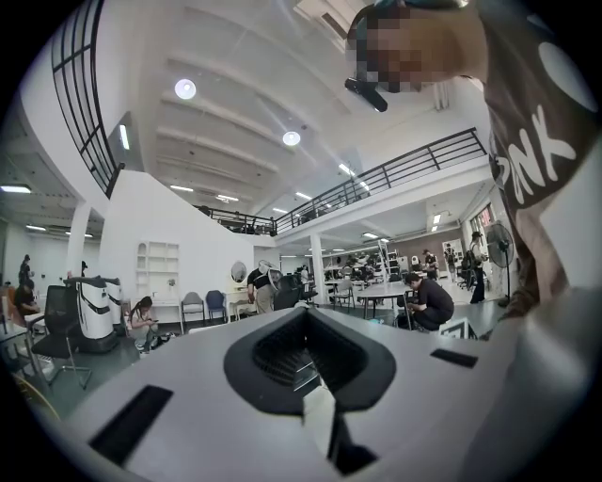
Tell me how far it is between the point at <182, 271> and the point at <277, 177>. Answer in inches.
246.0 in
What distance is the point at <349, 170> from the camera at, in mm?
6083 mm
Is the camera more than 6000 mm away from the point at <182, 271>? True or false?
false
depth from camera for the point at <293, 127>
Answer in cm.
442.5 cm
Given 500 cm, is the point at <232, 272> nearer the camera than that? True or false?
true
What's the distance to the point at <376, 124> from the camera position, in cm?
389.8 cm
